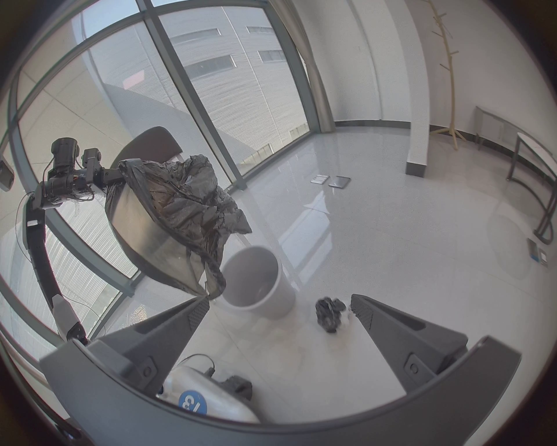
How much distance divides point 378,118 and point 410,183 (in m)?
1.459

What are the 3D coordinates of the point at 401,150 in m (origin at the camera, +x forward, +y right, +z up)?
(1.032, 1.113, 0.657)

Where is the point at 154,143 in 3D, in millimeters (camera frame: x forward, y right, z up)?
(547, -609, 389)

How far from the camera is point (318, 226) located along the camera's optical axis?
31.61 inches

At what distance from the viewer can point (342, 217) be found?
30.85 inches

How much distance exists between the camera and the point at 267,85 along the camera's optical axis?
4.505 ft

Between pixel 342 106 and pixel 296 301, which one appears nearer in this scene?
pixel 296 301

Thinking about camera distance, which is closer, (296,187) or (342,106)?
(296,187)

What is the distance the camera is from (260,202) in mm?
1167

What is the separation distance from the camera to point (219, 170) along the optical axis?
136.5cm

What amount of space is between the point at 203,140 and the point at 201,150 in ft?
0.331

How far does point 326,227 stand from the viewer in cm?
77.3

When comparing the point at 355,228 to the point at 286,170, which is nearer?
the point at 355,228

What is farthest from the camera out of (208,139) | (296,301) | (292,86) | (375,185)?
(292,86)

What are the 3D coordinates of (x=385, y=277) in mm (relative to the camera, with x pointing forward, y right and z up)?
(492, 424, -212)

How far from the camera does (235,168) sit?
4.274 ft

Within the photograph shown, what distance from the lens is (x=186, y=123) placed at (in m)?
1.025

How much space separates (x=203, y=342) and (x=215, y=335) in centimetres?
8.1

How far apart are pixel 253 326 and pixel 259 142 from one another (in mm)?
1693

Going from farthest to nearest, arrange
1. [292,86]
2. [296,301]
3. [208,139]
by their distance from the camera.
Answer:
1. [292,86]
2. [208,139]
3. [296,301]

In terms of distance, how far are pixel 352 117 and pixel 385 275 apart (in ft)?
7.295

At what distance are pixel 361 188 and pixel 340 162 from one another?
438 millimetres

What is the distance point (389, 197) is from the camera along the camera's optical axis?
2.463 feet
